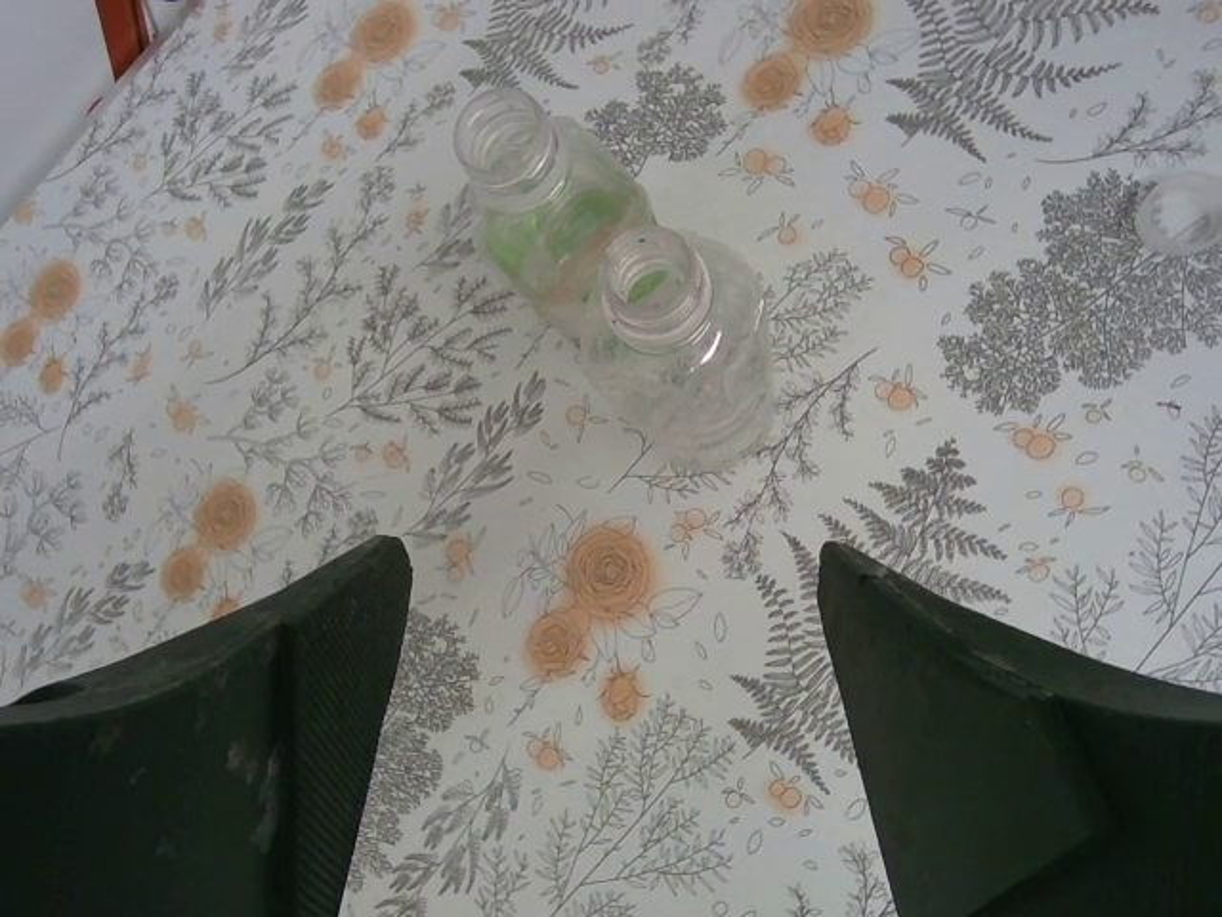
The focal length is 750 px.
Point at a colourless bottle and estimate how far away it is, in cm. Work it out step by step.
Pixel: (554, 195)
Edges: (487, 257), (600, 144)
Span in the image = sqrt((600 - 487)^2 + (257 - 144)^2) = 160 px
Physical span: about 5.6 cm
Depth = focal length * physical span / span in the image = 750 * 5.6 / 160 = 26.2 cm
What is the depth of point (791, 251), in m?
0.354
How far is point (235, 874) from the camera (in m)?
0.083
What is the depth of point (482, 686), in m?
0.360
